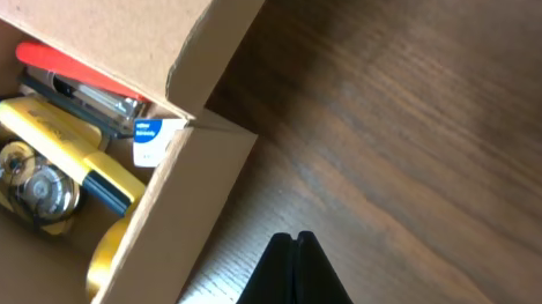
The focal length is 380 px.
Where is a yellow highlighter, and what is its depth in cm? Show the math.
Pixel: (23, 115)
Endpoints: (55, 164), (79, 134)
Apparent size = sqrt((79 - 55)**2 + (164 - 134)**2) = 38 px
Real size ~ 2.4 cm
Depth = focal length * real size / apparent size = 380 * 2.4 / 38 = 24.0 cm
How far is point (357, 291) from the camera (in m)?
0.22
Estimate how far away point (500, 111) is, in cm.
21.5
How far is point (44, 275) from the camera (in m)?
0.23
